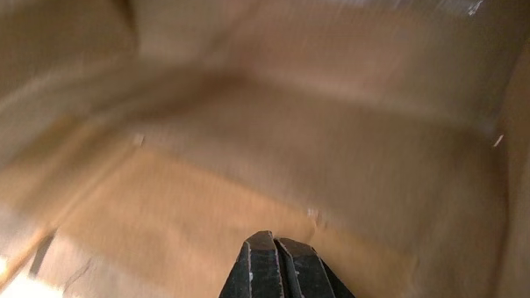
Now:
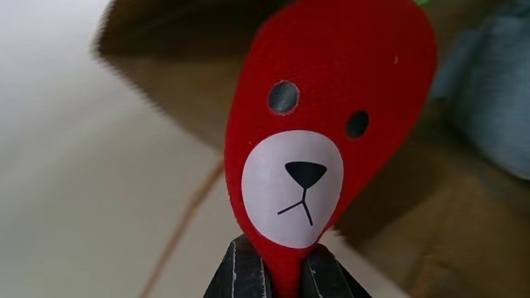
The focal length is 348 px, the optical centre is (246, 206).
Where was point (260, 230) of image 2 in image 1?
moved
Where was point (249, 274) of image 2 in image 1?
on the gripper
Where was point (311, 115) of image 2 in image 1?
moved
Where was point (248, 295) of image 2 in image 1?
on the gripper
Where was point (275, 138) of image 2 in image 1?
out of view
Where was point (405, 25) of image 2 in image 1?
out of view
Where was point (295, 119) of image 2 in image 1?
moved
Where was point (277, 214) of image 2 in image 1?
out of view
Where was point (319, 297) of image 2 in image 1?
on the gripper
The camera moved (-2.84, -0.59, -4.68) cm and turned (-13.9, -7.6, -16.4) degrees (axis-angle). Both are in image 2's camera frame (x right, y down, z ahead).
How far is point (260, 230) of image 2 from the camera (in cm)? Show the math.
Same point in image 1: it moved, so can't triangulate
Depth ≈ 7.5 cm
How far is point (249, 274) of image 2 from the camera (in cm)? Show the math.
Same point in image 1: it moves with the camera, so can't triangulate
Depth ≈ 7.1 cm
